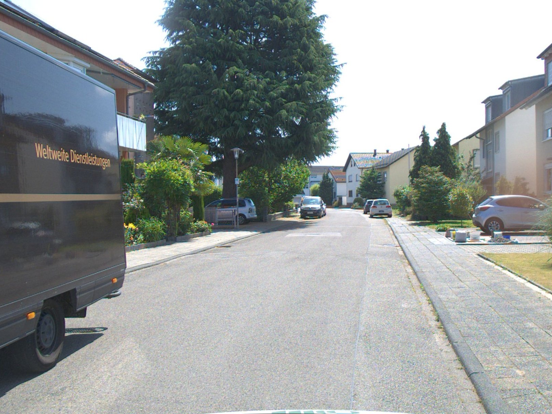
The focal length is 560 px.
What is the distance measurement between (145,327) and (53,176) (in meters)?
2.42

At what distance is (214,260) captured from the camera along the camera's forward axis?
14.7 metres

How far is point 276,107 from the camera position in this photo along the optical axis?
3305 centimetres

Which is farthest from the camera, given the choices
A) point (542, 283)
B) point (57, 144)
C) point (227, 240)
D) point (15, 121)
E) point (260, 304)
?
point (227, 240)

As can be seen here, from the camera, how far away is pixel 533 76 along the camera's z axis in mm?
37244

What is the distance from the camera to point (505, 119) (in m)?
36.7

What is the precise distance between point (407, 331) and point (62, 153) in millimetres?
4296

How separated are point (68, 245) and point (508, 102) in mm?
39782

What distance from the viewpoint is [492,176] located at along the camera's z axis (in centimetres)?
4017

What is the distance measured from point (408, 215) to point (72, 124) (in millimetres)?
38254

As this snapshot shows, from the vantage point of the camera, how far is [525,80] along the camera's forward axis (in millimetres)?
37498

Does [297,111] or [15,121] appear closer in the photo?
[15,121]

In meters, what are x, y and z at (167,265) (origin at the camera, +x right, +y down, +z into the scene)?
(-2.79, 1.42, 14.37)

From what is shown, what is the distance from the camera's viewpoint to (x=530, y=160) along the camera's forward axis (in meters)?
36.4

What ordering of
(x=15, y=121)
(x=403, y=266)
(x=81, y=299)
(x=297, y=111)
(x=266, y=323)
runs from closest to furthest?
(x=15, y=121), (x=81, y=299), (x=266, y=323), (x=403, y=266), (x=297, y=111)

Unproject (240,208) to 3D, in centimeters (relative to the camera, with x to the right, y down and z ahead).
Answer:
(-223, 10, 3568)

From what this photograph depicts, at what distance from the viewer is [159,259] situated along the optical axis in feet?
50.0

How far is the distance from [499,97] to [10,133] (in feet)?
145

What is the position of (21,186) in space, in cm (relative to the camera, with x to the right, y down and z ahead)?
(-208, -16, 458)

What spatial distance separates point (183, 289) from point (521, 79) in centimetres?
3450

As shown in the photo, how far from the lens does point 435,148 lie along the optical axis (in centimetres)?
5016

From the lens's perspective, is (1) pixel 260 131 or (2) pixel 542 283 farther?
(1) pixel 260 131

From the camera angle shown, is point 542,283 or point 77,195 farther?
point 542,283
